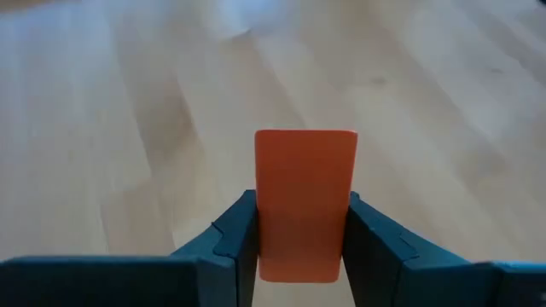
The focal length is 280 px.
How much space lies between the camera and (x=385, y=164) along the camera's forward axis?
0.798 feet

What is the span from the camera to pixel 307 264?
0.325 ft

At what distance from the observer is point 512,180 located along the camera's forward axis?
0.773ft

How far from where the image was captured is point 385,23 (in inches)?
12.50

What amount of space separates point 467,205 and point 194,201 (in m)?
0.23

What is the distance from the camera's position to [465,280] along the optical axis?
42mm

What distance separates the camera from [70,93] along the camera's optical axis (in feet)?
0.91

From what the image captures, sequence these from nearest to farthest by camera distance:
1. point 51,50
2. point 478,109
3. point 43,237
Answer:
1. point 43,237
2. point 478,109
3. point 51,50

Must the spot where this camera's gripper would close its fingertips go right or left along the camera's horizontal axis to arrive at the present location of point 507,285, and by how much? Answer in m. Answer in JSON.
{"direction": "right", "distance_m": 0.020}

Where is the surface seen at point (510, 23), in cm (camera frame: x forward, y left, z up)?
(31.5, -27.0, 15.3)

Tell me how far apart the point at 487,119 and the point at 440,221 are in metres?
0.12

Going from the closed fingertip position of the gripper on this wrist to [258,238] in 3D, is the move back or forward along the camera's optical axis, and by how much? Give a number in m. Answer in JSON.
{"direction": "back", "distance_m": 0.020}

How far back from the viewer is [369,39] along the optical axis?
0.31 m

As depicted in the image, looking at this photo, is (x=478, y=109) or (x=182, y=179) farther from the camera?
(x=478, y=109)

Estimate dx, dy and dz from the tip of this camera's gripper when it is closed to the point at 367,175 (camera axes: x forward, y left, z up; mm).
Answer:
(130, -69, 3)

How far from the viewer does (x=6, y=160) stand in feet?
0.81

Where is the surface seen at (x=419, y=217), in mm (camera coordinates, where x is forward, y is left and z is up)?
(223, -117, -49)

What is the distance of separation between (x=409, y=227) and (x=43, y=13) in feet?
1.52

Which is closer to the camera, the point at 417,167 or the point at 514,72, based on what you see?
the point at 417,167

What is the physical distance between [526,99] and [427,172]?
14.0cm

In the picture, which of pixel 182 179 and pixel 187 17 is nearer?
pixel 182 179

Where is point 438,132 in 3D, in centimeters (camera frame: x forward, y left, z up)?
(25.6, -15.3, 2.2)

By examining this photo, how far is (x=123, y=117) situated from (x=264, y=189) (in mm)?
231

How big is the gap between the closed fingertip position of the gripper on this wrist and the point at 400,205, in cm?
15.2

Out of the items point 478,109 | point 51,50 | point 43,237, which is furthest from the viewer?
point 51,50

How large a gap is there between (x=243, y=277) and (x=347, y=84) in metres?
0.25

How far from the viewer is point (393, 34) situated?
0.31m
